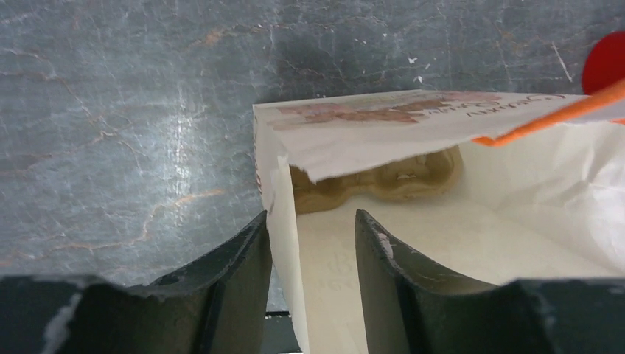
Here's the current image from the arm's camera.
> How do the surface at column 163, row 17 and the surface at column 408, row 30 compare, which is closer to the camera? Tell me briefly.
The surface at column 163, row 17.
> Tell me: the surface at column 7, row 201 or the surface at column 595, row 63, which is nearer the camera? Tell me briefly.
Going with the surface at column 7, row 201.
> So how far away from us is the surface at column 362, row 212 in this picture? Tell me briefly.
Maybe 14.3 centimeters.
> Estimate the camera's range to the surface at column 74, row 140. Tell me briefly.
Around 32.5 centimeters.
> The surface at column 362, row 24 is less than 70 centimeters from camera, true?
yes
